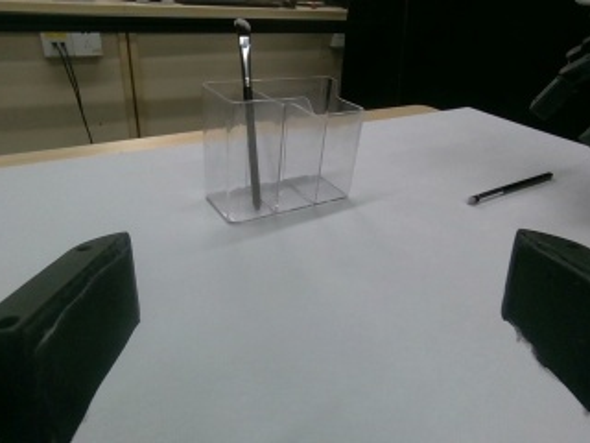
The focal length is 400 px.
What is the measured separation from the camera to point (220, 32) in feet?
3.680

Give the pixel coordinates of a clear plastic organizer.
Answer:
[281, 148]

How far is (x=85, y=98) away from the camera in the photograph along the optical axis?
133.0cm

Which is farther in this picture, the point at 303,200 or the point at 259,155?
the point at 303,200

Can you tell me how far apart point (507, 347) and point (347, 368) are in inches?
3.97

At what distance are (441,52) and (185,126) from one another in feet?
3.257

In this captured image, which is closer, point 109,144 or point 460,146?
point 109,144

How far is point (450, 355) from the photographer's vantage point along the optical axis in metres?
0.231

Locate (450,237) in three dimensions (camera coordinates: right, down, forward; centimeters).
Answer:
(13.1, 1.3, 34.3)

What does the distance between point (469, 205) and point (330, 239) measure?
16.2 cm

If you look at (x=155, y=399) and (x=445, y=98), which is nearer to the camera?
(x=155, y=399)

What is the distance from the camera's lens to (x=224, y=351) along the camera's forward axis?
218mm

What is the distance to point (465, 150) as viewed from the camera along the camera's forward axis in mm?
531

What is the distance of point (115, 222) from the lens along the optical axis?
31.6 cm

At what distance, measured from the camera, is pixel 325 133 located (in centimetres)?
32.8

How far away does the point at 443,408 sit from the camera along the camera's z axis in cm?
20.1

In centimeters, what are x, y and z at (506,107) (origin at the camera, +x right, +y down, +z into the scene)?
(63.0, -33.9, 121.3)

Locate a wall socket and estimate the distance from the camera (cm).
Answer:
(69, 43), 121.6 cm

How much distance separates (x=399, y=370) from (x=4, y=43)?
142.0 centimetres
